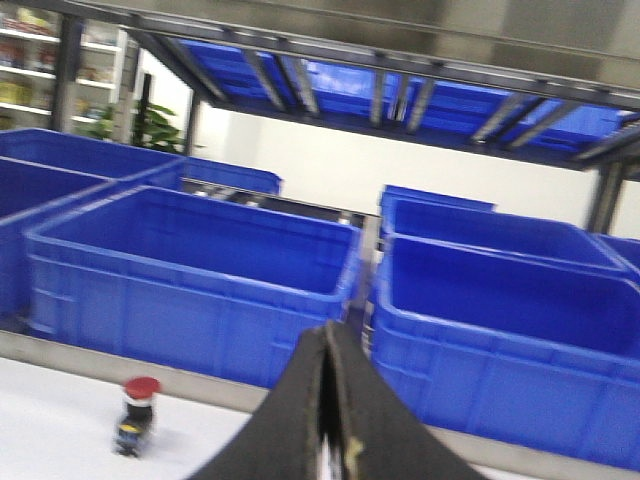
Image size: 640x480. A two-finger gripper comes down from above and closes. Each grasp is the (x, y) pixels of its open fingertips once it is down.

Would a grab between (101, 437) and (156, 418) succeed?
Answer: No

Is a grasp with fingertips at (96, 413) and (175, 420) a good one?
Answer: Yes

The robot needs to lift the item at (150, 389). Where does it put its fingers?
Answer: [[110, 411], [167, 411]]

